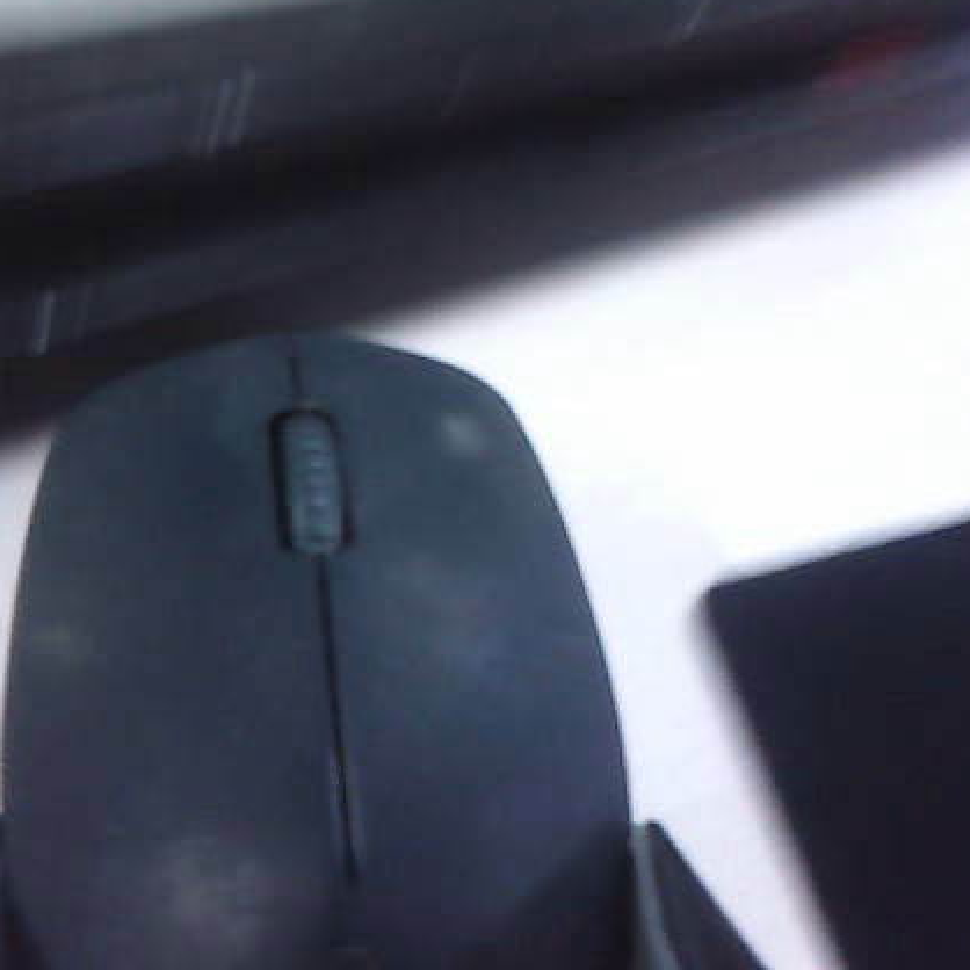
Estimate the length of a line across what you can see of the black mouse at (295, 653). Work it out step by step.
Actual size ≈ 5.7 cm
Edges: (12, 653), (599, 653)
Apparent size = 599 − 12 = 587 px
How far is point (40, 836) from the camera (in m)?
0.09
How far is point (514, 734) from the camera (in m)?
0.10
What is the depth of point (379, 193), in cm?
16.2
